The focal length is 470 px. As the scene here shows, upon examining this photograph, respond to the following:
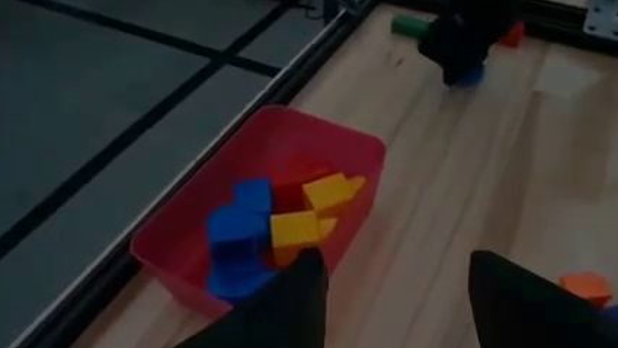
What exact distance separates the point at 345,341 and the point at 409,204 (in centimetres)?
14.5

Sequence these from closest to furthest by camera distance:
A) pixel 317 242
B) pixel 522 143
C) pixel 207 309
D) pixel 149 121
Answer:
pixel 207 309
pixel 317 242
pixel 522 143
pixel 149 121

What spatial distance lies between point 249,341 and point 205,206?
34.4cm

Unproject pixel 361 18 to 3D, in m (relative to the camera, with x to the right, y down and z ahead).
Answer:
(0.074, -0.216, 0.660)

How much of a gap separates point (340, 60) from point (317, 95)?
7.7 centimetres

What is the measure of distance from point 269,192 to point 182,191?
0.241 ft

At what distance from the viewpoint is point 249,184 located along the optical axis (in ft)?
1.366

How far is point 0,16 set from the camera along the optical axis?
2511 millimetres

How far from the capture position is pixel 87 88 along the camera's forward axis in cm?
205.9

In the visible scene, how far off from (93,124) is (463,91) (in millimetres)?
1682

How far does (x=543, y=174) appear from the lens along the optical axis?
0.444 metres

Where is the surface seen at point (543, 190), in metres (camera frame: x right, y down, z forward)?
(0.226, 0.015, 0.431)

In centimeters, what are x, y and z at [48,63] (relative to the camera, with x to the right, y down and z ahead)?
(-112.8, -48.0, 220.4)

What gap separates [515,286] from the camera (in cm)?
8.1

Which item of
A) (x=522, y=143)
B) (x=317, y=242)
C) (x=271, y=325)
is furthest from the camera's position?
(x=522, y=143)

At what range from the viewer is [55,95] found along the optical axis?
6.688ft

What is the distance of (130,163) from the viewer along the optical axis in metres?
1.729

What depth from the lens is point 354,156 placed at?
41.6cm

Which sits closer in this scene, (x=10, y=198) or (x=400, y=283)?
(x=400, y=283)

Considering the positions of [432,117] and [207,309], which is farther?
[432,117]

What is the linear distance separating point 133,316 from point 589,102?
1.693ft

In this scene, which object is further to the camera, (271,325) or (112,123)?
(112,123)

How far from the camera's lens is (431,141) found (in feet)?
1.599
